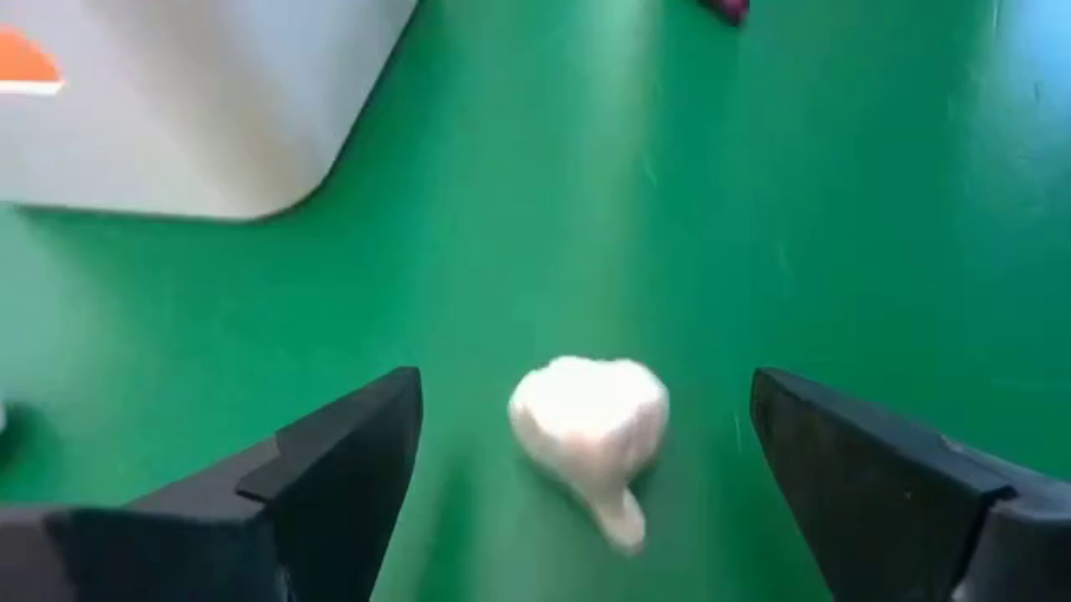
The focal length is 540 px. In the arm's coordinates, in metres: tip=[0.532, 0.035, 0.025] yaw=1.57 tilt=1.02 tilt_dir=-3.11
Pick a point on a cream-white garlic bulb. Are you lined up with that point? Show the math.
Cream-white garlic bulb: at (589, 430)
Going straight down, the gripper lands at: (589, 402)
Offset right in the picture ~ 0.000 m
Offset up in the picture ~ -0.008 m
Picture right, in the arm's axes = (cos(yaw), sin(yaw)) = (cos(1.57), sin(1.57)) = (0.001, 1.000)
Picture up, in the arm's axes = (-sin(yaw), cos(yaw)) = (-1.000, 0.001)
Move = offset right * picture right + offset up * picture up = 0.000 * (0.001, 1.000) + (-0.008) * (-1.000, 0.001) = (0.008, 0.000) m
Target = tip + move = (0.532, 0.035) + (0.008, 0.000) = (0.540, 0.035) m
Distance to move = sqrt(0.008**2 + 0.000**2) = 0.008 m
Lined up (within 0.02 m)? 0.008 < 0.02, so yes
